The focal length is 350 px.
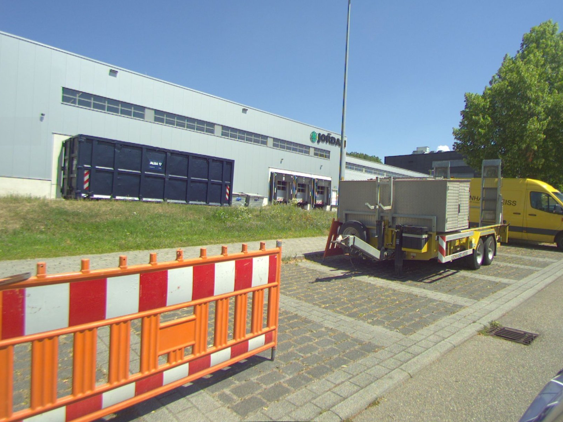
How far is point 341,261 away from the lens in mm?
8431

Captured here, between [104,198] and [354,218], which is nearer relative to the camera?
[354,218]

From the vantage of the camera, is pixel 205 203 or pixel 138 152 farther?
pixel 205 203

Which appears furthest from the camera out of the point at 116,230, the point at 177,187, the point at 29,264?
the point at 177,187

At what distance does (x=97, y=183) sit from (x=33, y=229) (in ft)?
15.0

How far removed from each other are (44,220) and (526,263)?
1307cm

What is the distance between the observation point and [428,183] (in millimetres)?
6989

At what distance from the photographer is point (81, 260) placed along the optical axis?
6.95 meters

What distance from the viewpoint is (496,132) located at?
14999 mm

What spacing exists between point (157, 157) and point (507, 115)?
14754 mm

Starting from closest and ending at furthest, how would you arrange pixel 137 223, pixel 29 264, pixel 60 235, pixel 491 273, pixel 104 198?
pixel 29 264
pixel 491 273
pixel 60 235
pixel 137 223
pixel 104 198

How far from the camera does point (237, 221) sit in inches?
505

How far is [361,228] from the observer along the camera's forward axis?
7718 millimetres

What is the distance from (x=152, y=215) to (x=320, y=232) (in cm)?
606

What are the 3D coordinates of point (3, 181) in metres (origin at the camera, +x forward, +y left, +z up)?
(25.12, 20.03, 2.01)

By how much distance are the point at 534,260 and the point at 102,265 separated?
1091 cm

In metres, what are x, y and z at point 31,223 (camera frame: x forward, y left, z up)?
(9.44, 6.74, -0.31)

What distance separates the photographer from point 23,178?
25898 mm

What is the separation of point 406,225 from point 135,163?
1147 cm

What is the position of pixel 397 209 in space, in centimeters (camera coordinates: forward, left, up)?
(745, -248, 4)

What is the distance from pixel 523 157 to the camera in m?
14.0

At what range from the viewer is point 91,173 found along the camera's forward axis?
13306 mm

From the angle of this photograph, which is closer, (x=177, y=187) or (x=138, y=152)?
(x=138, y=152)
